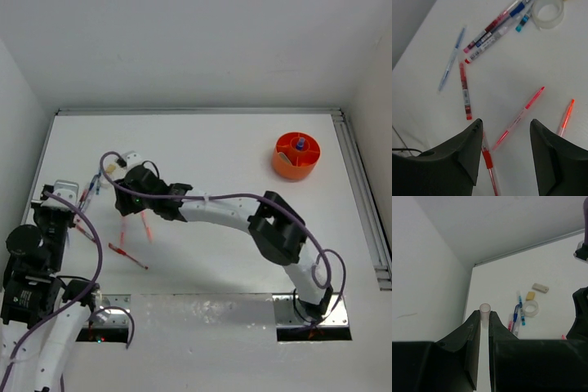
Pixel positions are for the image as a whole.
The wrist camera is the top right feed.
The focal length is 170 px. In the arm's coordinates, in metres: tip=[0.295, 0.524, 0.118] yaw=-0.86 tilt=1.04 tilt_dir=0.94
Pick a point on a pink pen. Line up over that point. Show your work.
Pink pen: at (519, 117)
Going straight down, the gripper lands at: (535, 122)
Error right in the image ≈ -0.026 m
Error up in the image ≈ 0.009 m
Image right, in the arm's axes = (cos(yaw), sin(yaw)) = (cos(-0.86), sin(-0.86)) = (0.652, -0.758)
Image up, in the arm's axes = (-sin(yaw), cos(yaw)) = (0.758, 0.652)
Move = error right · image right + error up · image up = -0.026 · (0.652, -0.758) + 0.009 · (0.758, 0.652) = (-0.010, 0.026) m
Target = tip + move = (0.295, 0.524) + (-0.010, 0.026) = (0.285, 0.550) m
Distance to move = √((-0.010)² + 0.026²) = 0.028 m
Lined up before the move (within 0.02 m)? 0.028 ≥ 0.02, so no
